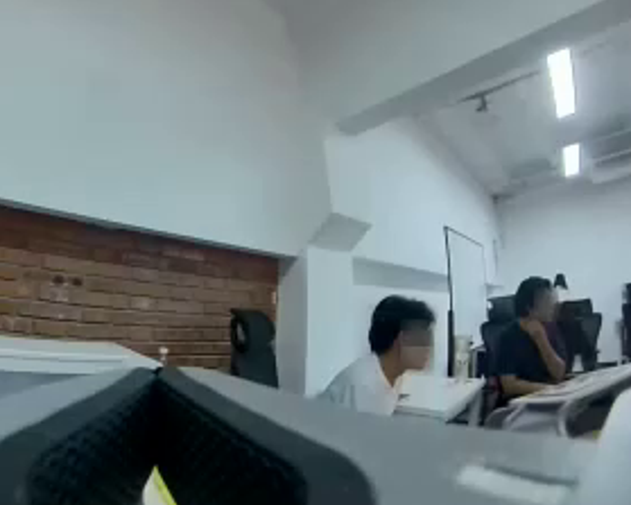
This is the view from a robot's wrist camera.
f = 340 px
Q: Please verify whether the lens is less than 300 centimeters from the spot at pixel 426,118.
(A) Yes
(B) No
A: B
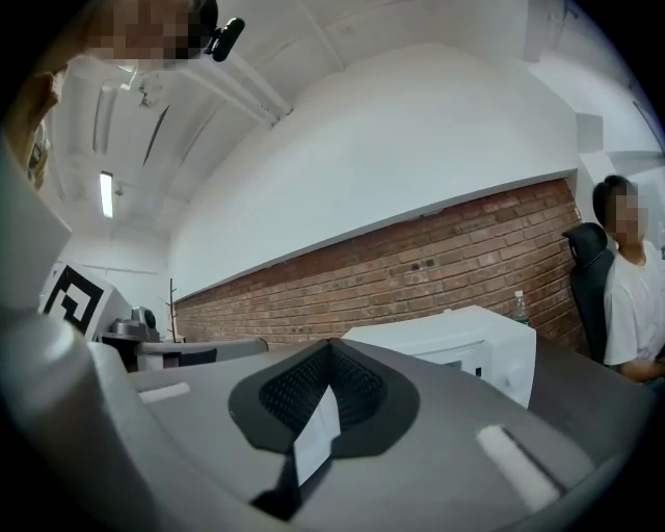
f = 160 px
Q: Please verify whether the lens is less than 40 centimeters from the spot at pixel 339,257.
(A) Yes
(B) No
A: B
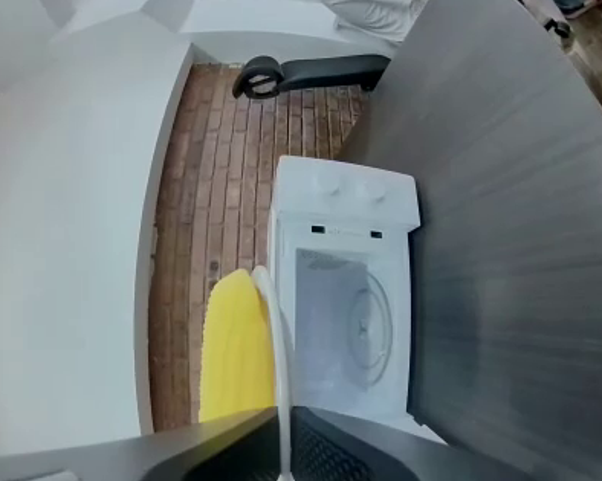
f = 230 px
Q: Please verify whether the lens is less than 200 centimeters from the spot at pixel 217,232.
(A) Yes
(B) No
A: A
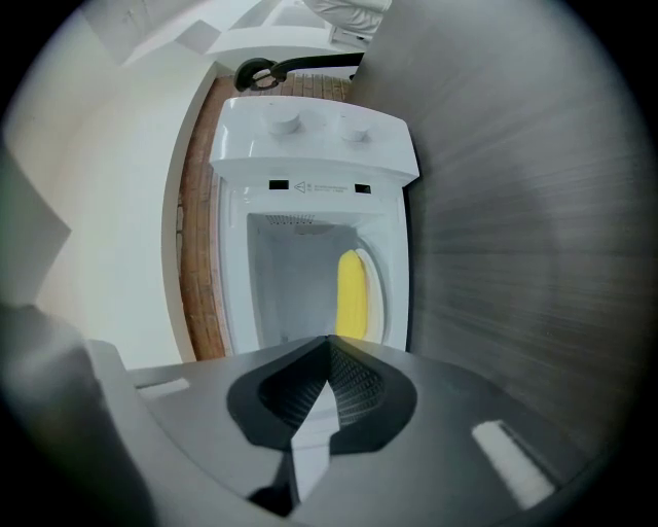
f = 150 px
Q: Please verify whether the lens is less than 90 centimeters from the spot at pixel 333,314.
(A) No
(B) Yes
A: B
